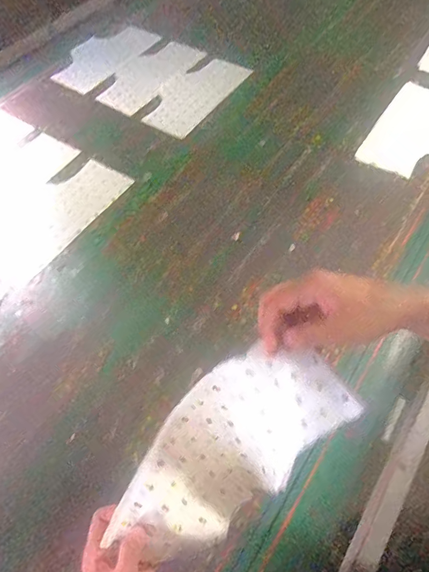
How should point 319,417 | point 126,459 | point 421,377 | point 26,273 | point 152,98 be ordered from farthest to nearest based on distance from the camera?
point 152,98 → point 26,273 → point 421,377 → point 126,459 → point 319,417

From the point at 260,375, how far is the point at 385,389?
0.357 metres

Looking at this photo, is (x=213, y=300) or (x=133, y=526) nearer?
(x=133, y=526)

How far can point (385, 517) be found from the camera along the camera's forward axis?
572mm

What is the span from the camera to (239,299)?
0.749 m

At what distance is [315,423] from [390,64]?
1.074m

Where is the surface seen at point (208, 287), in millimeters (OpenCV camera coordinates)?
(-10, 2, 765)

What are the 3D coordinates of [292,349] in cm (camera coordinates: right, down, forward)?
(7.7, 6.2, 40.6)

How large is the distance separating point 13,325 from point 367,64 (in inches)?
43.92

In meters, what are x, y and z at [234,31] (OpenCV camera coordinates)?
(0.070, -0.887, 1.440)

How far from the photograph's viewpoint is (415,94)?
1.122m

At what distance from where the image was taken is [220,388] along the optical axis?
1.472 feet

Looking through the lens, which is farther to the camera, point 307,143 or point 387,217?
point 307,143

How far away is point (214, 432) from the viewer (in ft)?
1.558

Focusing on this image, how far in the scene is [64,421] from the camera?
0.631 metres

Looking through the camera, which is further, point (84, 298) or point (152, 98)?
point (152, 98)

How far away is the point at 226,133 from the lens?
3.222 feet

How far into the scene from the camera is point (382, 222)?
2.753 ft

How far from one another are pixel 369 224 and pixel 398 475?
1.517 ft

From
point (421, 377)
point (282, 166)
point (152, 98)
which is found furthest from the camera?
point (152, 98)

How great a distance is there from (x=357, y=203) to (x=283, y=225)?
0.568 feet

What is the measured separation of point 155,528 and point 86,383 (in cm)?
28.4

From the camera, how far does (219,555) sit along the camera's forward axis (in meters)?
0.550
